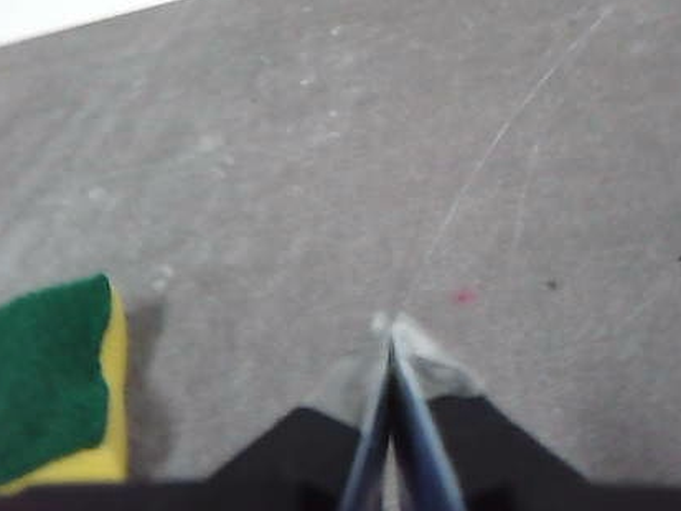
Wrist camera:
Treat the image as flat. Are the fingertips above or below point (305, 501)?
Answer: above
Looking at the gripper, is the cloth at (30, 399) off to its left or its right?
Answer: left
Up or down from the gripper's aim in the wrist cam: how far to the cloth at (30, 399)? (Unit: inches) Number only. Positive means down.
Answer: 3.9
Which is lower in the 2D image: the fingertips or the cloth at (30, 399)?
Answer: the cloth at (30, 399)
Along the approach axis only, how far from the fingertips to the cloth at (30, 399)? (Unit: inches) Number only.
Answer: 4.6
